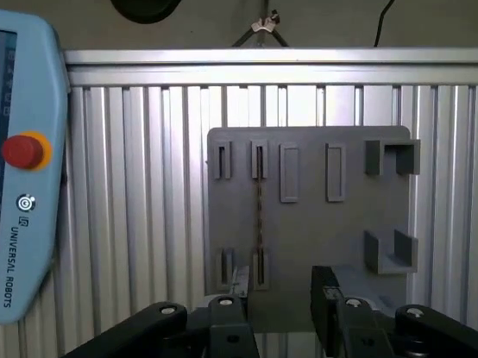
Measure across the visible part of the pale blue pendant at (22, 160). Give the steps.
Physical size ≈ 28.5 cm
Edges: (22, 13), (22, 316)
Size in the image = 316 - 13 = 303 px
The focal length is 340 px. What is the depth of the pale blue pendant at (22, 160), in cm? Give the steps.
Distance = focal length * physical size / size in the image = 340 * 28.5 / 303 = 32.0 cm
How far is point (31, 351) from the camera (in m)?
0.36
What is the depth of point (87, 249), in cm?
35.3
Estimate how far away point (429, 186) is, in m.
0.36
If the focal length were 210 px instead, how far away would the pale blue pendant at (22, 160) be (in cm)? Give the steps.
Distance = focal length * physical size / size in the image = 210 * 28.5 / 303 = 19.8 cm
